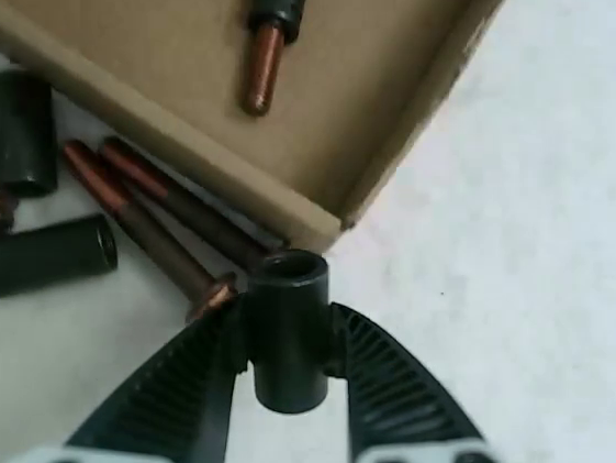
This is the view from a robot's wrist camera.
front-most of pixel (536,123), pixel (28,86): pixel (28,86)
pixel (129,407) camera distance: 87 millimetres
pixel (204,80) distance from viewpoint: 170 millimetres
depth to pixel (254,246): 153 millimetres
